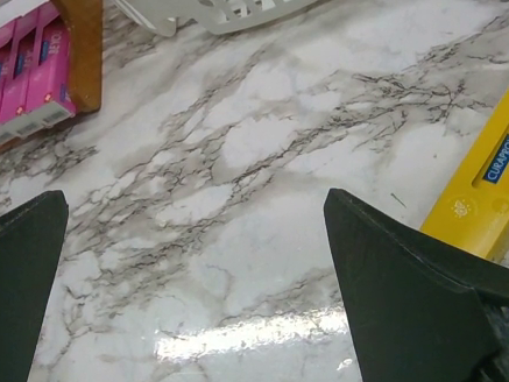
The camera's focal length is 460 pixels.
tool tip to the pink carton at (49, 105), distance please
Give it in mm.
approx 335 mm
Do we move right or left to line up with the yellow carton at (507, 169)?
Pretty sure it's right.
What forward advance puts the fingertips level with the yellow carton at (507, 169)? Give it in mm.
Roughly 70 mm ahead of the tips.
